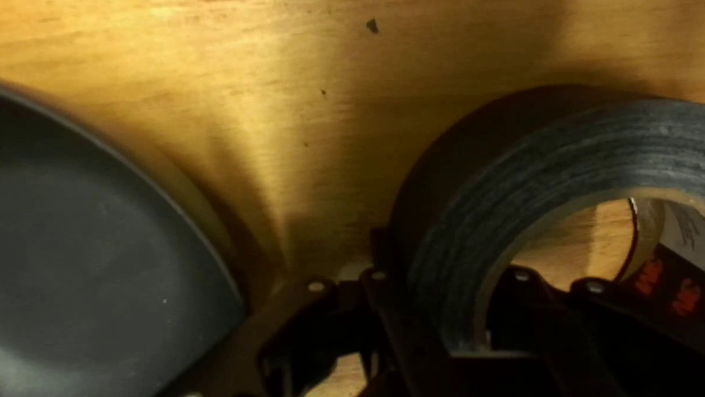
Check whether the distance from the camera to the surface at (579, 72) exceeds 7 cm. yes
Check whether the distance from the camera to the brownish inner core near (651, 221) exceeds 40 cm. no
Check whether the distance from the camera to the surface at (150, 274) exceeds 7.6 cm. yes
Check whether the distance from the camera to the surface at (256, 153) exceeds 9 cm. yes
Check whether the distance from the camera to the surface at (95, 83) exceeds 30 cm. no
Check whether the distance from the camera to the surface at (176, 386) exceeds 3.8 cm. yes
